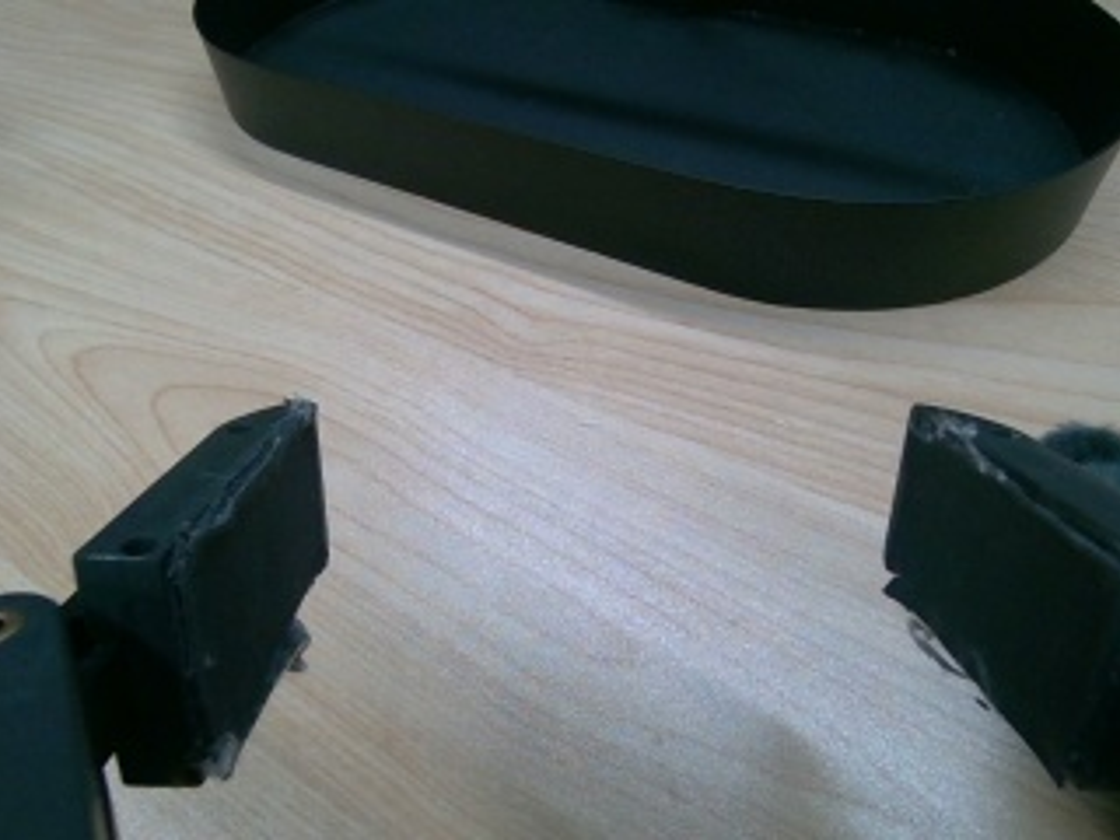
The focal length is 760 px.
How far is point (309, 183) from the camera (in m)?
0.234
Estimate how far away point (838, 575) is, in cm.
13.7
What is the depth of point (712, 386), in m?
0.169
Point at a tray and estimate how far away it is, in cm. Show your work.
Position in the image: (841, 155)
Opposite edges: (299, 154), (1114, 154)
Apparent size = 1114 − 299 = 815 px
Physical size ≈ 21.8 cm
Distance = focal length × physical size ÷ apparent size = 760 × 21.8 ÷ 815 = 20.3 cm
